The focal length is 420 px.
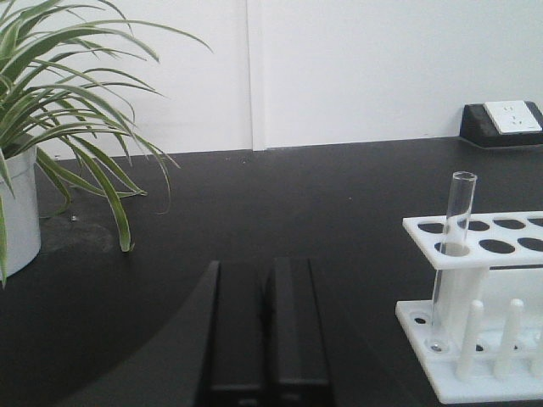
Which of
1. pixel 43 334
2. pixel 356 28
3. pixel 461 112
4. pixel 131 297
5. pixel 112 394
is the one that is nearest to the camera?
pixel 112 394

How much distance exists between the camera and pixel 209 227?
1.778ft

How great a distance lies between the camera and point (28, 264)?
46.9 centimetres

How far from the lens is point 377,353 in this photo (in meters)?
0.336

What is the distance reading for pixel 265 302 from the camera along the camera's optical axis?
9.7 cm

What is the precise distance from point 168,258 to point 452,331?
296 mm

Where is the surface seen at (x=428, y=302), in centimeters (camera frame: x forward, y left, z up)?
(38.4, -15.0, -10.6)

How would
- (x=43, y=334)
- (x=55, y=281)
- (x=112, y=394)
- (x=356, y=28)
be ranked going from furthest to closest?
(x=356, y=28) > (x=55, y=281) > (x=43, y=334) > (x=112, y=394)

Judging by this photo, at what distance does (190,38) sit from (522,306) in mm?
671

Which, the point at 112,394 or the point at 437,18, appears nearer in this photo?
the point at 112,394

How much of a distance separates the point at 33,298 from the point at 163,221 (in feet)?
0.605

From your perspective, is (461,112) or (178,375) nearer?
(178,375)

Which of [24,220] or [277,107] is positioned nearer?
[24,220]

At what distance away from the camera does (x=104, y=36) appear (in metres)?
0.749

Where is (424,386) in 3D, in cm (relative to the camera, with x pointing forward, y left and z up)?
(30.7, -11.6, -14.5)

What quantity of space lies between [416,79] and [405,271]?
531 mm

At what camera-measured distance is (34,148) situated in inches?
18.00

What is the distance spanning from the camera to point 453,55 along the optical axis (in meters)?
0.835

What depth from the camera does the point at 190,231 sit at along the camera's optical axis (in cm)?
53.5

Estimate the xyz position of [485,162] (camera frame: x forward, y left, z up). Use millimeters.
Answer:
(748, -392, 41)

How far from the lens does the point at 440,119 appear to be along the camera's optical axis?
88.4cm

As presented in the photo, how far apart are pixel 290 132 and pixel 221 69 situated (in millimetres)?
188

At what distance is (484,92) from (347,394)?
0.947m
